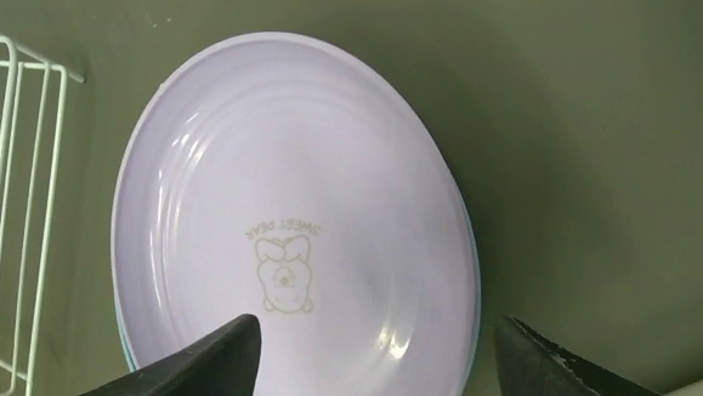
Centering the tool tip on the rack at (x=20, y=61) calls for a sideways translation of 25 centimeters to the left.
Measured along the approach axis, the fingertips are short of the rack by 24 centimeters.
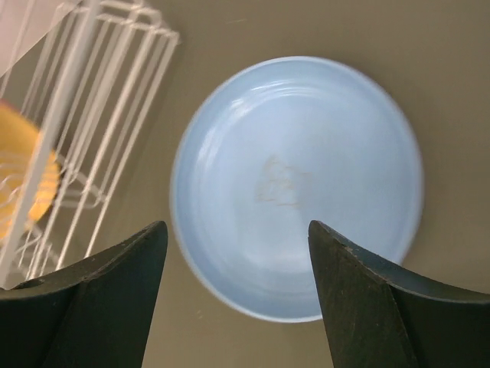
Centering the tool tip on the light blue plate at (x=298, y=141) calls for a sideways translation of 5 centimeters to the right.
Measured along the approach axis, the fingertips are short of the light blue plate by 10 centimeters.
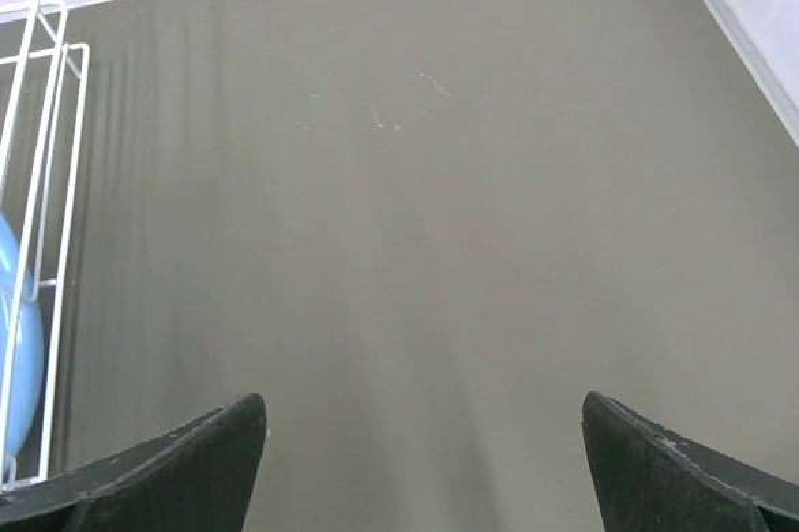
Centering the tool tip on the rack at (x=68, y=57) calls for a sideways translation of 27 centimeters to the left.
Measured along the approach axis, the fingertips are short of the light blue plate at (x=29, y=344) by 10 centimeters.
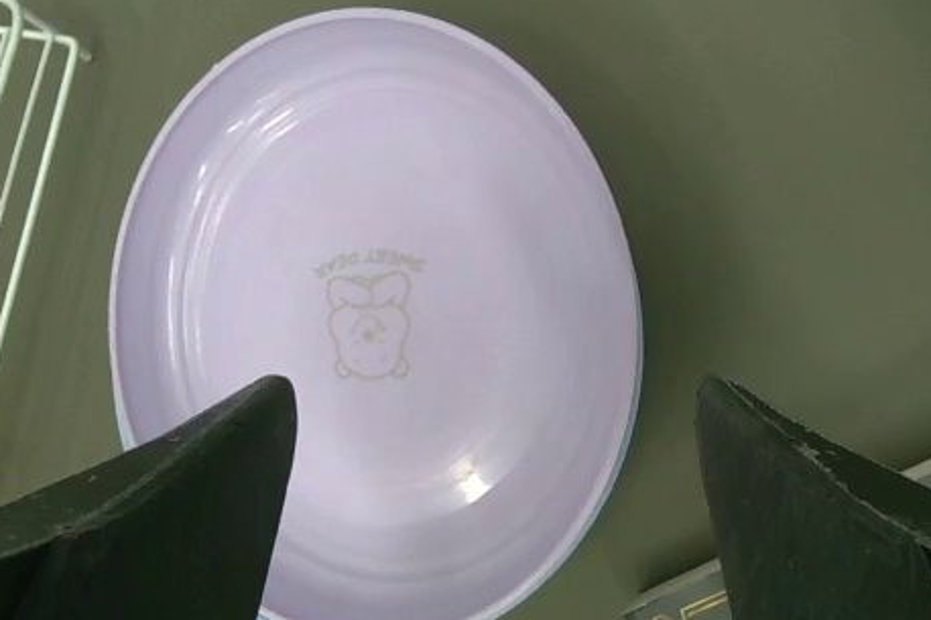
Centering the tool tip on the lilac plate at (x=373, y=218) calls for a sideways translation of 4 centimeters to the left.
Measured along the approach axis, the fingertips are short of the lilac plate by 11 centimeters.
